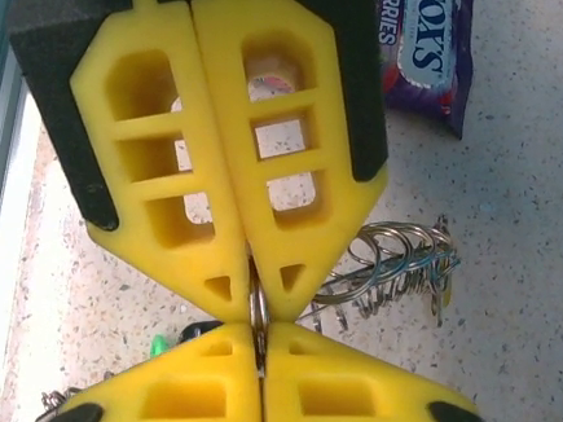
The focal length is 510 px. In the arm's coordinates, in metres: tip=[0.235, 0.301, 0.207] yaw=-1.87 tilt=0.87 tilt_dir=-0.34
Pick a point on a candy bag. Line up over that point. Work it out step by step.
Candy bag: at (423, 40)
Where the gripper would land: (244, 371)
Gap right in the picture ≈ 0.112 m
Gap up in the picture ≈ 0.194 m
Picture right, in the arm's axes = (cos(yaw), sin(yaw)) = (cos(-1.87), sin(-1.87)) = (-0.295, -0.956)
Picture up, in the arm's axes = (-sin(yaw), cos(yaw)) = (0.956, -0.295)
Move = gap right × picture right + gap up × picture up = 0.112 × (-0.295, -0.956) + 0.194 × (0.956, -0.295) = (0.152, -0.164) m
Goal = tip + move = (0.235, 0.301) + (0.152, -0.164) = (0.387, 0.137) m
Distance to move = √(0.152² + (-0.164)²) = 0.224 m
Lined up to begin with (within 0.02 m)? 0.224 ≥ 0.02, so no
